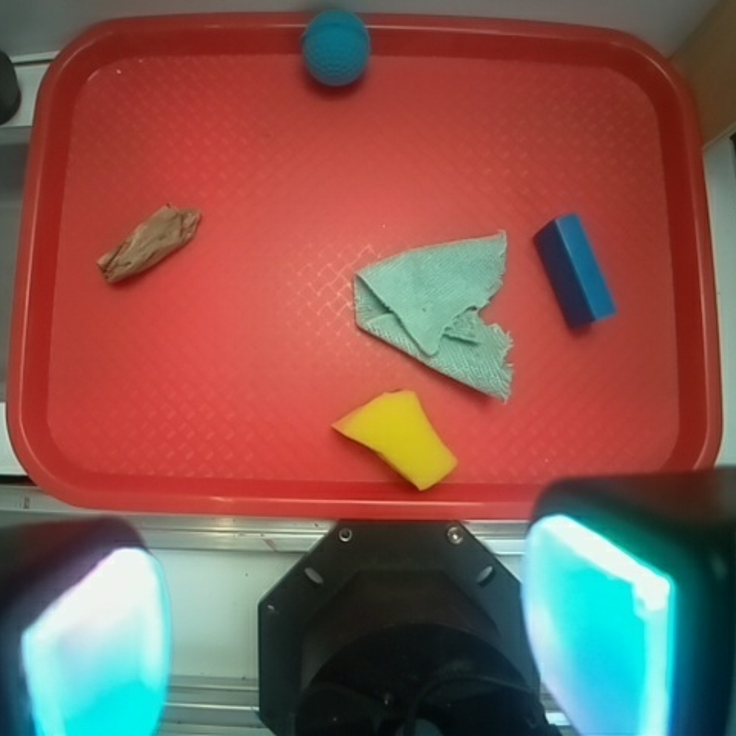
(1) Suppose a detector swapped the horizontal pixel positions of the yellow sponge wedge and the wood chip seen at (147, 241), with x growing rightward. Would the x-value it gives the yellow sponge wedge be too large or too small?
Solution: Too small.
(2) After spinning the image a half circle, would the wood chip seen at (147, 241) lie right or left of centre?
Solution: Right.
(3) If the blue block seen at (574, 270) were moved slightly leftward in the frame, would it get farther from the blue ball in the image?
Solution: No.
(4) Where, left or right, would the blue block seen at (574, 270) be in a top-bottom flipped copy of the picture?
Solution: Right.
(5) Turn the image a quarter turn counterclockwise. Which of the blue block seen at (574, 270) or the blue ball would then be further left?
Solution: The blue ball.
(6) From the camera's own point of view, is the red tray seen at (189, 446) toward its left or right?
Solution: Left.
